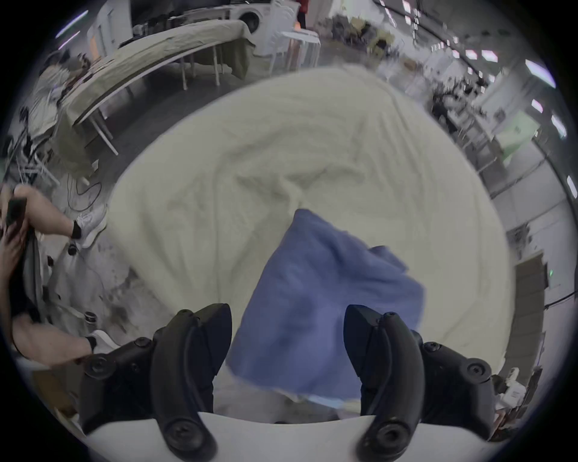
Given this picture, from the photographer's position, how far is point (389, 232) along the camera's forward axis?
21.1 centimetres

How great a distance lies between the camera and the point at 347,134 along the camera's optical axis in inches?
10.20

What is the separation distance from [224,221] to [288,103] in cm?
25.3

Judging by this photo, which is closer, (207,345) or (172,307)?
(207,345)

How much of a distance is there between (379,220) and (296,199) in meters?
0.12

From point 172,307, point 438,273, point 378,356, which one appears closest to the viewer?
point 378,356

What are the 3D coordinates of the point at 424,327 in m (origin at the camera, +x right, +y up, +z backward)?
(0.209, -0.147, -0.182)

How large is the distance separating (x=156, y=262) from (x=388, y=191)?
1.043ft

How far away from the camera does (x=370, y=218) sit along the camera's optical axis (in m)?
0.21

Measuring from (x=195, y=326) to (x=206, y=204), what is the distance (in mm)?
131

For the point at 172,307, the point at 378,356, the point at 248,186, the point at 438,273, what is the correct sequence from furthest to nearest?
the point at 438,273, the point at 248,186, the point at 172,307, the point at 378,356

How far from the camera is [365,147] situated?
0.26 metres

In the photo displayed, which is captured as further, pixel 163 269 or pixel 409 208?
pixel 409 208

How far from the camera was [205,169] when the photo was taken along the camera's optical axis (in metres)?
0.17

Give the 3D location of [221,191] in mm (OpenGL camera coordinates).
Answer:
(-72, 43, -170)

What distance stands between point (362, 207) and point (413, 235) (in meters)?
0.11

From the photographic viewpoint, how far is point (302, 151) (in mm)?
214

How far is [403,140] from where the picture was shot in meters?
0.32

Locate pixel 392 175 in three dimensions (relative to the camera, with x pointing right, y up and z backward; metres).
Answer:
(0.181, 0.099, -0.254)

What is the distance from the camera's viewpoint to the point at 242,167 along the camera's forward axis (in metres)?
0.18

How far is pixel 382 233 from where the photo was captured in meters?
0.21

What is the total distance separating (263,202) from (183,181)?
0.314 ft

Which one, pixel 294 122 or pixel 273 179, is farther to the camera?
pixel 294 122
